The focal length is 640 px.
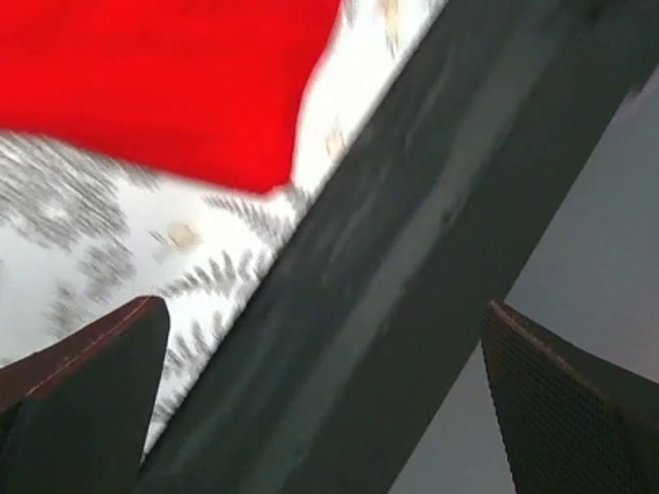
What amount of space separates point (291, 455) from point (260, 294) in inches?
3.11

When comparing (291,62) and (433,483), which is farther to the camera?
(433,483)

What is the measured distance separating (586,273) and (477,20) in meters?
0.16

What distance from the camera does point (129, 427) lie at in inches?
4.90

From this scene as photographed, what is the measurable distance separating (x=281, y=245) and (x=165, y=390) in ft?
0.24

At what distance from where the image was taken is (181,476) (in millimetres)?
265

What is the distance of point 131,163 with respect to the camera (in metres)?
0.23

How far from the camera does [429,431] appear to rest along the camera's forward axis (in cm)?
32.5

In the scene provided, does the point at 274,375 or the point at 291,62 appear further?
the point at 274,375

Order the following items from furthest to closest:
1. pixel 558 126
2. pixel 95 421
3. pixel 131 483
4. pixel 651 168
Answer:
1. pixel 651 168
2. pixel 558 126
3. pixel 131 483
4. pixel 95 421

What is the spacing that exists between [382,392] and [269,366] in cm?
6.2

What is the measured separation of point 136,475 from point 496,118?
0.771 ft

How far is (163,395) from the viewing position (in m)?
0.25

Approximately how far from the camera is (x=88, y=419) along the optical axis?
0.341 ft

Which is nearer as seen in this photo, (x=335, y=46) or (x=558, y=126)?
(x=335, y=46)

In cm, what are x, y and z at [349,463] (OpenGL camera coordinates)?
(1.0, -10.3, -30.5)

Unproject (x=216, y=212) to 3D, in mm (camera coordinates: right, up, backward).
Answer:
(-44, 13, -247)

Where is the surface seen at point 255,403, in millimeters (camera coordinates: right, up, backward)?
(-32, -67, -274)

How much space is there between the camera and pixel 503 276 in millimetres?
326

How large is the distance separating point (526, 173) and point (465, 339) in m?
0.09

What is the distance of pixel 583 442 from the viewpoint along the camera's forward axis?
9.1 centimetres

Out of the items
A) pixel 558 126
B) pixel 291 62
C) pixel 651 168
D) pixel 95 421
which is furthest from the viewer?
pixel 651 168

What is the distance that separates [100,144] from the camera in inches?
8.62
